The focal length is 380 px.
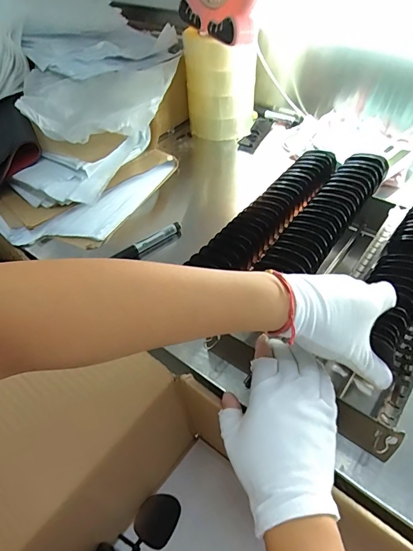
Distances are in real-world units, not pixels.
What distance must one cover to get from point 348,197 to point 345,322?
0.661 feet

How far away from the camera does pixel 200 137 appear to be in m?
0.816

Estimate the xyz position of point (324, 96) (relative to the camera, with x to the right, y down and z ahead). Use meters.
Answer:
(0.251, -0.381, 0.810)

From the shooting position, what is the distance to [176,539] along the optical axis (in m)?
0.423

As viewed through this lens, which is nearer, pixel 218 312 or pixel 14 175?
pixel 218 312

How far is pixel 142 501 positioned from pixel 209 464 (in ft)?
0.295

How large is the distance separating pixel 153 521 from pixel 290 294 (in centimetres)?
33.7

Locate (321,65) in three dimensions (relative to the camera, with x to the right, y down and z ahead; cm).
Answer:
(22.7, -41.3, 75.0)

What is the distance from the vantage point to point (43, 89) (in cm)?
67.1

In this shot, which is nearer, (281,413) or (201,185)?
(281,413)

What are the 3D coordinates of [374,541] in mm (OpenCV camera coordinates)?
(130, 206, 295)

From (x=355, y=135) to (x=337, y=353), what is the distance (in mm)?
544

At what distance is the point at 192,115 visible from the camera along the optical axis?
2.669 ft

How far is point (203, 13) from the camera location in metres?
0.676

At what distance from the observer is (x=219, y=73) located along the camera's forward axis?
714mm

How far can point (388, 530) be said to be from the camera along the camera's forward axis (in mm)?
292

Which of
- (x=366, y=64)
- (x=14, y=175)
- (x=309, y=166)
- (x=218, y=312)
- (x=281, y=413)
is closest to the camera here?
(x=218, y=312)

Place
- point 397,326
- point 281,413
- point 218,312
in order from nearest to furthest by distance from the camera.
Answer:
point 218,312 → point 281,413 → point 397,326

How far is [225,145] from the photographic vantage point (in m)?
0.788

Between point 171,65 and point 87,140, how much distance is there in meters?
0.225

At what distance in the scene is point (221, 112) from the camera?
0.762 m

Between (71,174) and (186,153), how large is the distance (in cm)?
26.8

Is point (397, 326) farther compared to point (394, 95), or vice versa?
point (394, 95)
